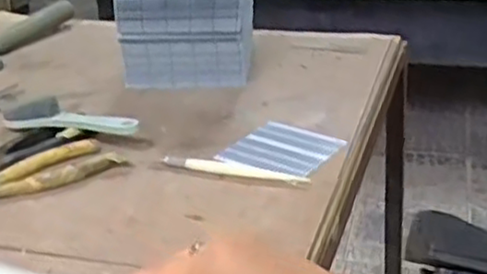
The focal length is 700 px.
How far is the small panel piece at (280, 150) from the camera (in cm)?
65.0
